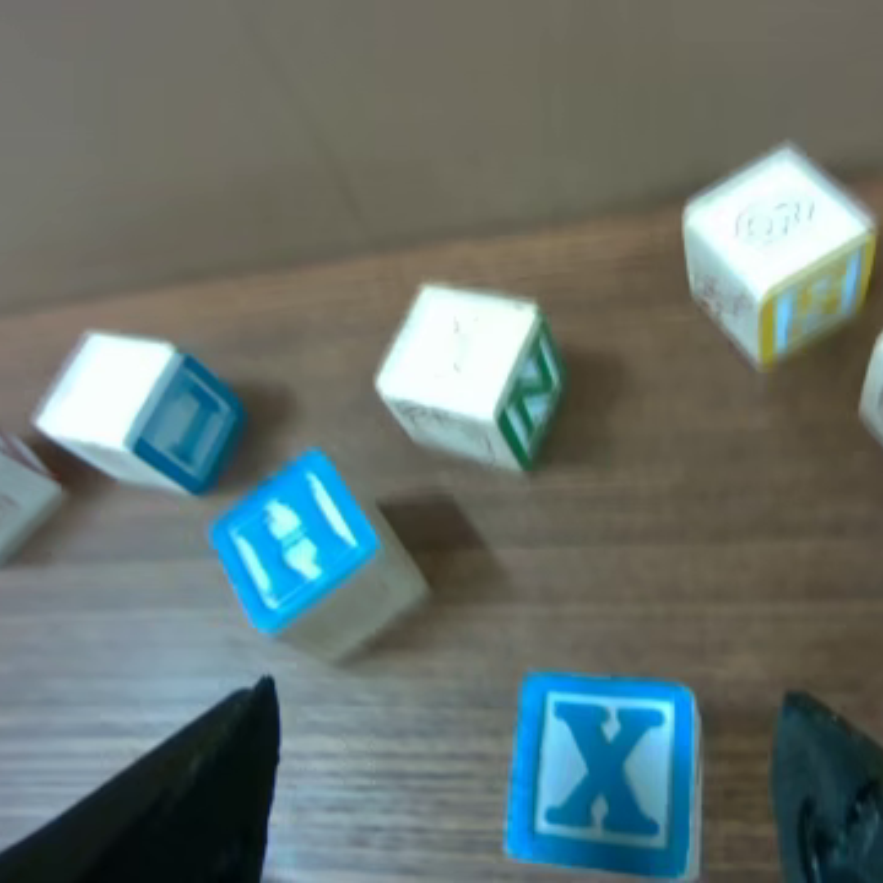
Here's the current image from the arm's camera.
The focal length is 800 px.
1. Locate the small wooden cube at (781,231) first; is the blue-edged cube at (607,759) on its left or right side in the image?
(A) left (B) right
(A)
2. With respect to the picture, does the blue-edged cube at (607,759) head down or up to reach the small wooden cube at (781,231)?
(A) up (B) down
(A)
